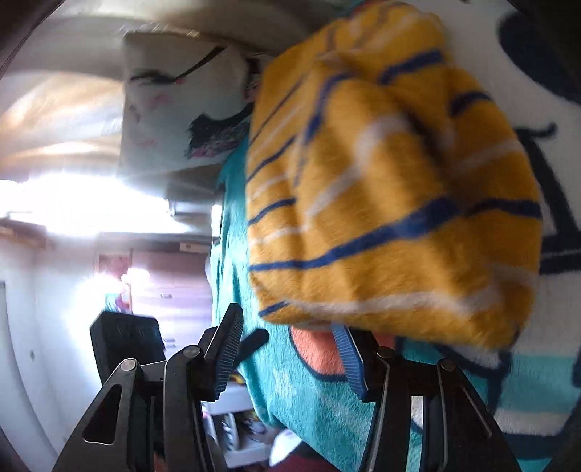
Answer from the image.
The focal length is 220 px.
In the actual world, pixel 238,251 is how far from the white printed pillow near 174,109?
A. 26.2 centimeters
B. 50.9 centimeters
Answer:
A
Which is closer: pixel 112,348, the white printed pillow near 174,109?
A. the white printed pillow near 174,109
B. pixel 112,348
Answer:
B
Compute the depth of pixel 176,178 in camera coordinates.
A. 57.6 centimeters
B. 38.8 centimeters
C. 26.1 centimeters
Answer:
A
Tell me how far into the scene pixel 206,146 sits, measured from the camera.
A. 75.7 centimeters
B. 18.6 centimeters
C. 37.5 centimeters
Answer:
C
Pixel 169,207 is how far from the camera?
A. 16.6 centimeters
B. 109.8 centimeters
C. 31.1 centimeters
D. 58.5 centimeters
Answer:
B
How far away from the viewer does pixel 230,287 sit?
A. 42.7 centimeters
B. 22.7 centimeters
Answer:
A
